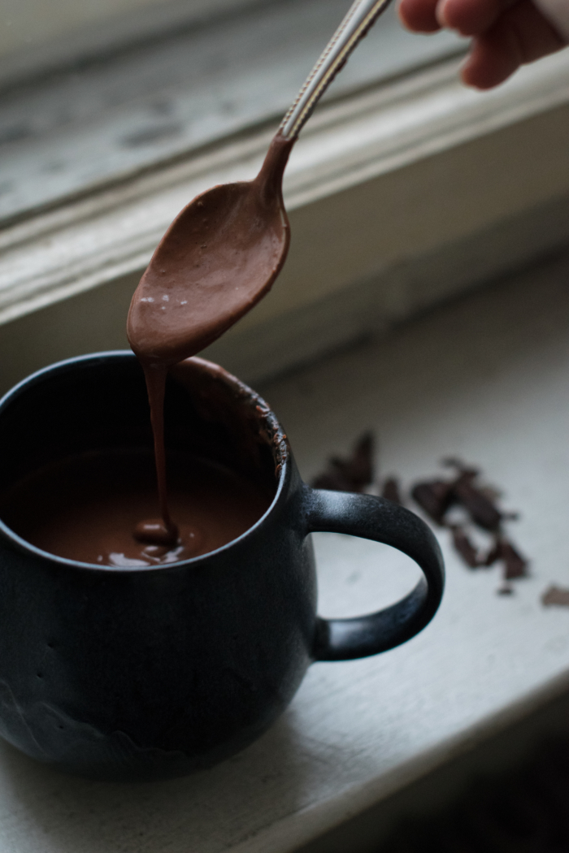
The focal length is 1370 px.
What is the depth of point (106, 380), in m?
0.444
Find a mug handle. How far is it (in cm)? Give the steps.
Location: (388, 534)
Edges: (367, 495), (384, 650)
Span in pixels = √((384 − 367)² + (650 − 495)²) = 156 px
Actual span ≈ 4.6 cm
Depth = focal length × actual span ÷ span in pixels = 1370 × 4.6 ÷ 156 = 40.4 cm
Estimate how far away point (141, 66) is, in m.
0.564
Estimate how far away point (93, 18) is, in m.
0.536
